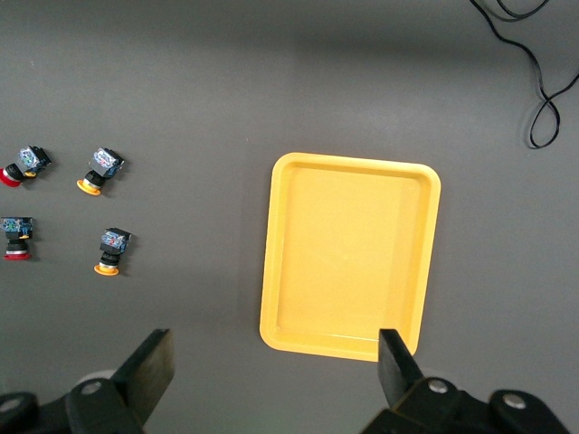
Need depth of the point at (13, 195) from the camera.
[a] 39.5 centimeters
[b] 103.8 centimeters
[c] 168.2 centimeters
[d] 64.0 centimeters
d
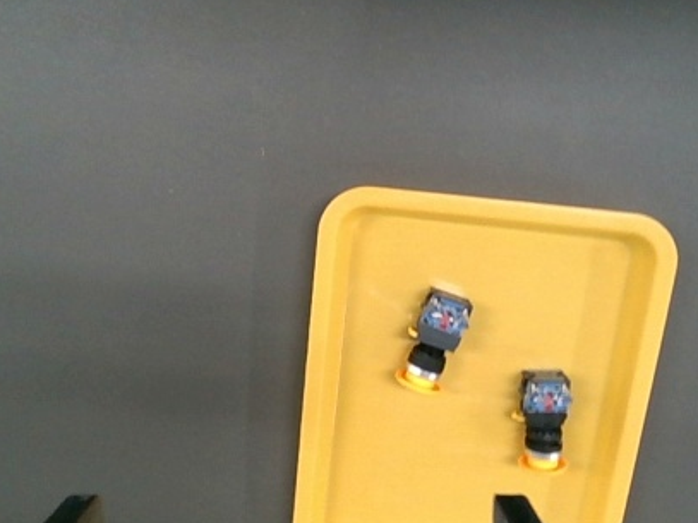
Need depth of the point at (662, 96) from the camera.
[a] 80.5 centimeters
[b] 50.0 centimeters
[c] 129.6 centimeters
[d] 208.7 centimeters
b
